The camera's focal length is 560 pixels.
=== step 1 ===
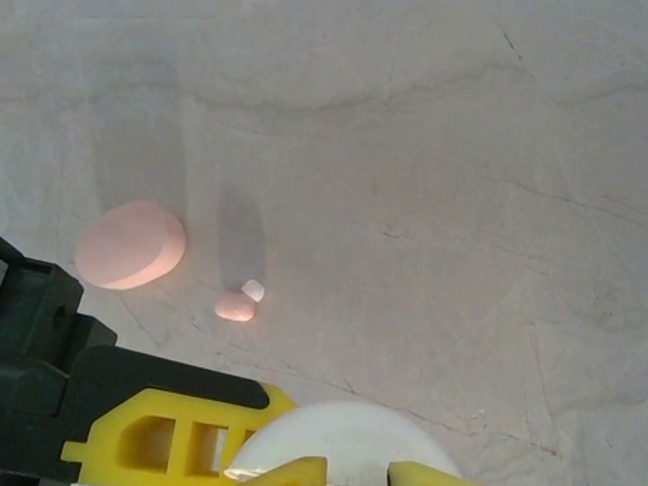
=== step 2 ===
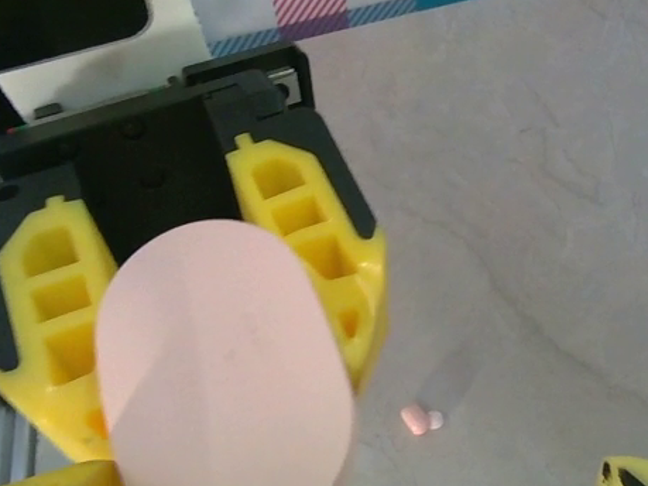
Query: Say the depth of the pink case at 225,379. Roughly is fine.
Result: ~89 mm.
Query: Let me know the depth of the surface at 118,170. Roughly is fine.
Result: ~149 mm.
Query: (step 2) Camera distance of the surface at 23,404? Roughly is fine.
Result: ~103 mm.
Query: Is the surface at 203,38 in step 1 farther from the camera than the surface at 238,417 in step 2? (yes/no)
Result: Yes.
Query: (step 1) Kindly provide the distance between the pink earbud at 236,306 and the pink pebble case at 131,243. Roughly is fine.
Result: ~67 mm.
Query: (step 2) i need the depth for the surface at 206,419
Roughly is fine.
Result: ~86 mm.
